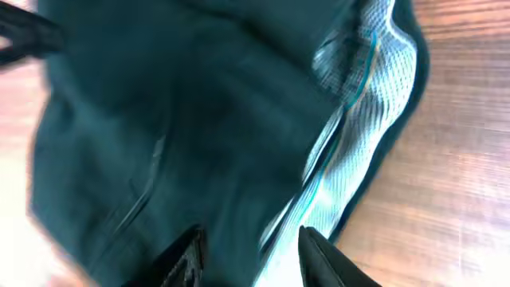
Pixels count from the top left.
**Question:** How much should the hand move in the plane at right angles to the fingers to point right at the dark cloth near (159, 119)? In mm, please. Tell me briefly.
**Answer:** Correction is 72 mm to the left and 4 mm up.

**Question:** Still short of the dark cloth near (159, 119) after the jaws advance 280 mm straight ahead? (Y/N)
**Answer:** N

